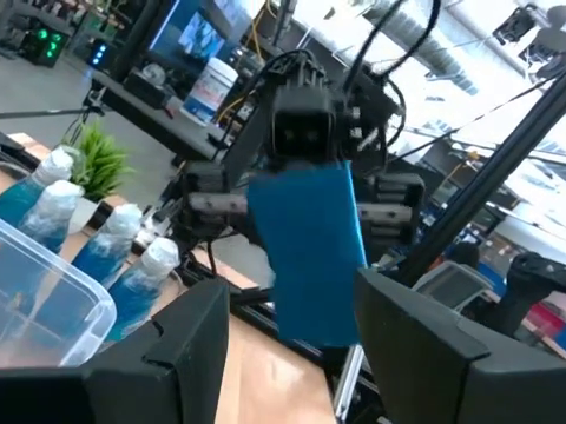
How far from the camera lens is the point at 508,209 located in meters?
4.925

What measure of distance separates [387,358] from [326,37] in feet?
17.050

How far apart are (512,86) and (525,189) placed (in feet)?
4.073

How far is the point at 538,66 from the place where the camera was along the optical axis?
3574 millimetres

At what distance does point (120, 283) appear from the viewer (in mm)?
353

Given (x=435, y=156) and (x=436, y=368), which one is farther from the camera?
(x=435, y=156)

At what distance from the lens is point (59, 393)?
0.110ft

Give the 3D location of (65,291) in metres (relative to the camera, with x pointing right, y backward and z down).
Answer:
(-0.167, -0.279, 0.061)

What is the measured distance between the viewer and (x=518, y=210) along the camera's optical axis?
488.1 centimetres

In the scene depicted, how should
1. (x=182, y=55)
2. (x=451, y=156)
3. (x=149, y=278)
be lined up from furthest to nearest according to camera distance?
1. (x=451, y=156)
2. (x=182, y=55)
3. (x=149, y=278)

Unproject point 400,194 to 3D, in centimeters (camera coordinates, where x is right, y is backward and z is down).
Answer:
(8.8, -29.9, -1.3)

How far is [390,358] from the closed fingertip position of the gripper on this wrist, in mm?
36

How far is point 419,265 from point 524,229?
16.296ft

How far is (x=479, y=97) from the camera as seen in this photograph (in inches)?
183.30

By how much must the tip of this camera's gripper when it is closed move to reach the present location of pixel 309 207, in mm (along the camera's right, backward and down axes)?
(13, -100, -22)

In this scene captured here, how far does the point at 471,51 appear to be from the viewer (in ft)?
14.612

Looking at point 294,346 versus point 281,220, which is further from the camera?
point 294,346

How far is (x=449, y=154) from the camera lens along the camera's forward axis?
490.6 centimetres

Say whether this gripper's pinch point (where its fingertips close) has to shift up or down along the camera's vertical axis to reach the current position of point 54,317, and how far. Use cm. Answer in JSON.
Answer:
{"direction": "down", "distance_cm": 6.4}

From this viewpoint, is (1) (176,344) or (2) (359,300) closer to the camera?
(1) (176,344)

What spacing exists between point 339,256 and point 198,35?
119.1 centimetres

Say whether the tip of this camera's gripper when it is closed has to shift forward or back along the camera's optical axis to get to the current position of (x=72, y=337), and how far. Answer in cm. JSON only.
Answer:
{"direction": "forward", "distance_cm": 18.0}

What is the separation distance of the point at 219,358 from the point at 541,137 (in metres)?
0.697

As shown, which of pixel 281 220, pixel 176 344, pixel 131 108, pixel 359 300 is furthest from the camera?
pixel 131 108

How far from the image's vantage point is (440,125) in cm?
490.7

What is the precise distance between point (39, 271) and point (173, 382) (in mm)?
276

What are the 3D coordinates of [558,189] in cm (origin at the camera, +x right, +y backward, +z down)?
(320.7, -470.7, -26.8)
